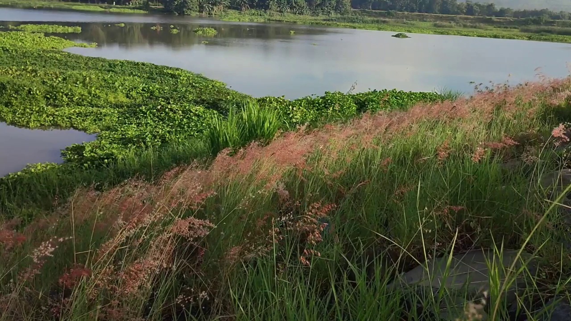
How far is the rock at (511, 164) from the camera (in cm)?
296.1
